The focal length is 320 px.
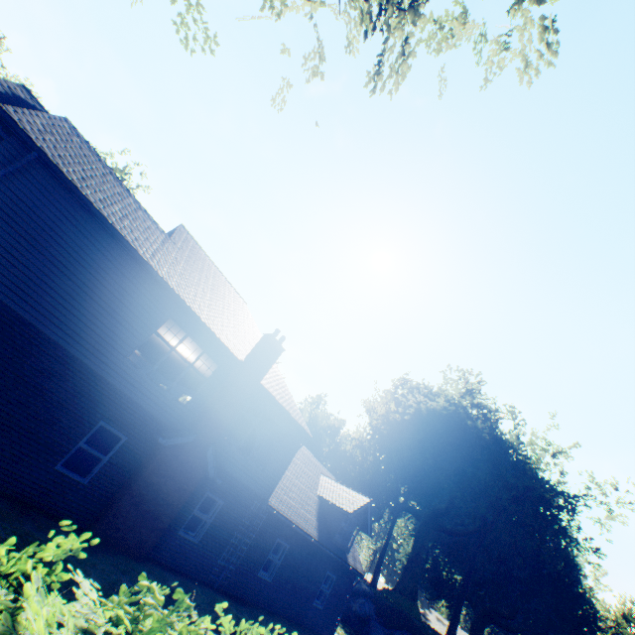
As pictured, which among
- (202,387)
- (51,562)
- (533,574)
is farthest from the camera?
(533,574)

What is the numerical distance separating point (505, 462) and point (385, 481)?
16.0 m

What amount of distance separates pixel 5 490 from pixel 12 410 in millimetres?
2106

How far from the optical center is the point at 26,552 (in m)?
2.60

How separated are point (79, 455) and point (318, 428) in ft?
197

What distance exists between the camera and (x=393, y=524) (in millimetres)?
41281

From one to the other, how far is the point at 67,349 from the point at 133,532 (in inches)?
239

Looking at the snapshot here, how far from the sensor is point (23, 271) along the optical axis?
855cm

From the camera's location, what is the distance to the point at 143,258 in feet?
34.2

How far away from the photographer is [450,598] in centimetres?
4634

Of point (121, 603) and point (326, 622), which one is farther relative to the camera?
point (326, 622)

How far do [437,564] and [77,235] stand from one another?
203ft

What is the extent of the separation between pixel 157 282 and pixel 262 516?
11129mm

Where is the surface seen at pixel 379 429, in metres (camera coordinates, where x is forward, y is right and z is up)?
(49.50, 9.67, -17.40)

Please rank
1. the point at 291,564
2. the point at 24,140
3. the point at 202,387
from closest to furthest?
the point at 24,140
the point at 202,387
the point at 291,564

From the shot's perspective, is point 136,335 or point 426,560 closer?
point 136,335

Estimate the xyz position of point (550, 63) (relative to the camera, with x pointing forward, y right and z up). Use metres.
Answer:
(4.76, 3.49, 3.80)

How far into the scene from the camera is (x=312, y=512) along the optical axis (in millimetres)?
17734

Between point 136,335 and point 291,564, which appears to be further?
point 291,564

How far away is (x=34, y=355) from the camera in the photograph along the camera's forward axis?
8742 mm

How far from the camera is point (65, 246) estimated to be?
919 centimetres

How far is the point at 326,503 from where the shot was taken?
62.7 ft

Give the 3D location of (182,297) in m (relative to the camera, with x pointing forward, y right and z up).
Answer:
(11.35, -4.84, 0.73)
